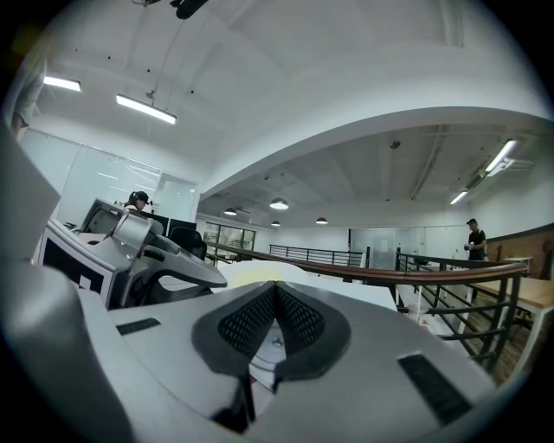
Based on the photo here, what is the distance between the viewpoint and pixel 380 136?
77.82 inches

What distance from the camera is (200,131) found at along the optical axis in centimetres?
271.8

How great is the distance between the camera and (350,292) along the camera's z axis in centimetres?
28.7

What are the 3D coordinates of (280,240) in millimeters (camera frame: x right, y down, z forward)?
(179, 1055, 6868)

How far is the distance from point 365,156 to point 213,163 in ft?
12.906

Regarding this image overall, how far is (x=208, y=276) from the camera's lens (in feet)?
0.423

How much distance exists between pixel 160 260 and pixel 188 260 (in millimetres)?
29

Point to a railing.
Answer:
(415, 272)

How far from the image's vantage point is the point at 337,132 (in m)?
1.024

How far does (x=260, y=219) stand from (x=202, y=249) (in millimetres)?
5108

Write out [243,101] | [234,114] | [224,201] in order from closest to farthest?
1. [243,101]
2. [234,114]
3. [224,201]

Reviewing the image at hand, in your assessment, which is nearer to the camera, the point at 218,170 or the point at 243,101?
the point at 243,101

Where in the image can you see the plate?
[260, 276]

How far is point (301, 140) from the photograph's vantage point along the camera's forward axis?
1212 millimetres

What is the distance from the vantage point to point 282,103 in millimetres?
1656

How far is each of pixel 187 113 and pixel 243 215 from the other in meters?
4.575

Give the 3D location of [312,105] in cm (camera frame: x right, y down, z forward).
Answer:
(42.0, -136.0, 123.5)

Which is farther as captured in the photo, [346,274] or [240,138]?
[240,138]

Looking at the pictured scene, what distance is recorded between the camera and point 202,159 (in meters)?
3.033
